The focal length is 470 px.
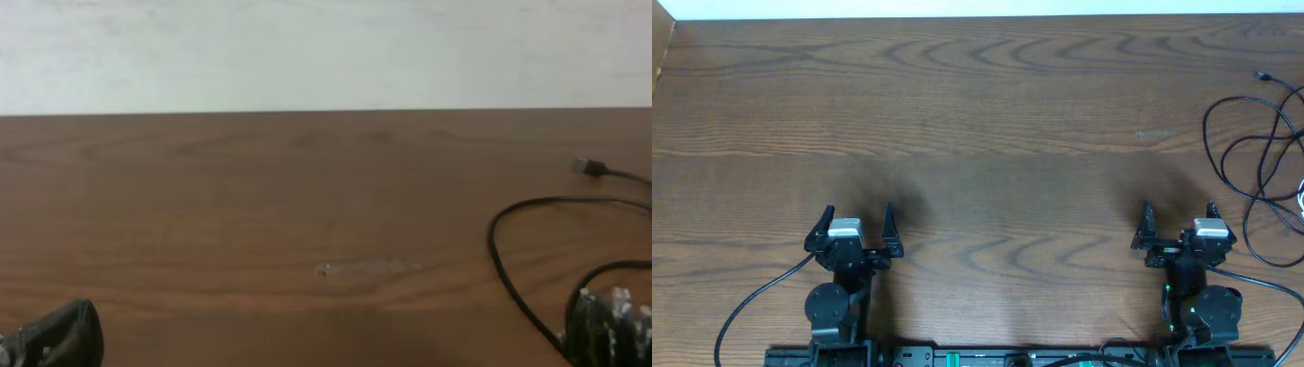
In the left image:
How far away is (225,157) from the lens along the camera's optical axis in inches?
20.30

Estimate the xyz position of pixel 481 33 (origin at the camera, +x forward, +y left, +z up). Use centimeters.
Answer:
(57.8, -19.4, 18.7)

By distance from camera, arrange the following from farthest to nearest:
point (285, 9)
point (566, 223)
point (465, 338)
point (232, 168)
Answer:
point (285, 9), point (232, 168), point (566, 223), point (465, 338)

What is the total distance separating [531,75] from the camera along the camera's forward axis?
61.0 cm

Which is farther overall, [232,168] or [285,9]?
[285,9]

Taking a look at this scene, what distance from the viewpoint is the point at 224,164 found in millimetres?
500

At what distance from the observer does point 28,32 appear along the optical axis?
0.548 metres

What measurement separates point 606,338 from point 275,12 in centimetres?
53.3

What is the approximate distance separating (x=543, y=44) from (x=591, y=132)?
0.125m

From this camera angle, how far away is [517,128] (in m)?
0.583

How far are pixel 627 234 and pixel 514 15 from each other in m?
0.301

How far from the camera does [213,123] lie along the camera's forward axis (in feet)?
1.926

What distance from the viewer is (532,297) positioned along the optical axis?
1.125 ft

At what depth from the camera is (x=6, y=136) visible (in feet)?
1.822

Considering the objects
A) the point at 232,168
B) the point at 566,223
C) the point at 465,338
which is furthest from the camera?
the point at 232,168

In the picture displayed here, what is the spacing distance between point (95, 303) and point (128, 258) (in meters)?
0.050

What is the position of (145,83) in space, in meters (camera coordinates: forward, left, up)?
(0.587, 0.227, 0.128)

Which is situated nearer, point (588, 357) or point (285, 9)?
point (588, 357)

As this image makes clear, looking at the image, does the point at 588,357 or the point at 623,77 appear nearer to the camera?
the point at 588,357

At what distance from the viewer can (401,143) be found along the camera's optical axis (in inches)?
21.51

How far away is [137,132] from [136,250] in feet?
0.754

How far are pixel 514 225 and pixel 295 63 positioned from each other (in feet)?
1.068

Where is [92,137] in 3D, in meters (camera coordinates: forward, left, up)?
(0.553, 0.278, 0.055)
